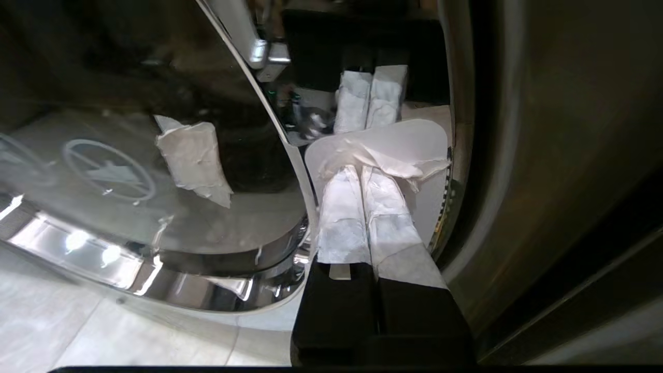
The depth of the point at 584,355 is 19.4 centimeters.
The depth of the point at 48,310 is 75.3 centimeters.
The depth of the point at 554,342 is 21.5 centimeters.
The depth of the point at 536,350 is 23.5 centimeters.
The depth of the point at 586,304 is 18.3 centimeters.
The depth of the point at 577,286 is 18.5 centimeters.
